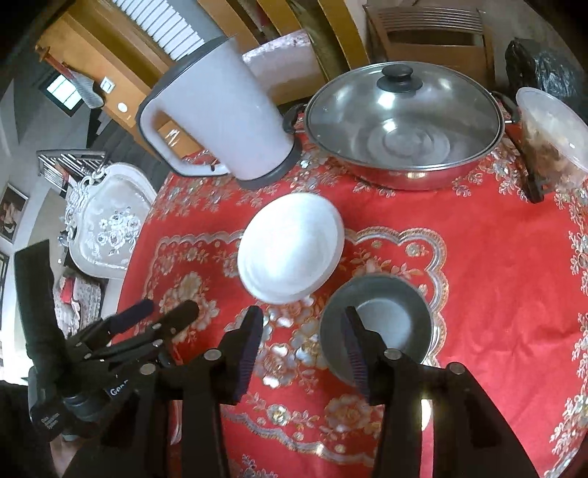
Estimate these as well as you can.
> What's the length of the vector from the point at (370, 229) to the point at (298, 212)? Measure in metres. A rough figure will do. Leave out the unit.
0.09
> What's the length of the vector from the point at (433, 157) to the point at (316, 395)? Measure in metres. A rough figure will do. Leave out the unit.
0.34
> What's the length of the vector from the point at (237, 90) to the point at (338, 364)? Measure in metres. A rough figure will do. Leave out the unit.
0.34
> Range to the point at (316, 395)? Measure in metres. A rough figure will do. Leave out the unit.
0.21
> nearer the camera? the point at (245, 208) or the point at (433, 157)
point at (433, 157)
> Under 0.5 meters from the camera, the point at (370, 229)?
yes
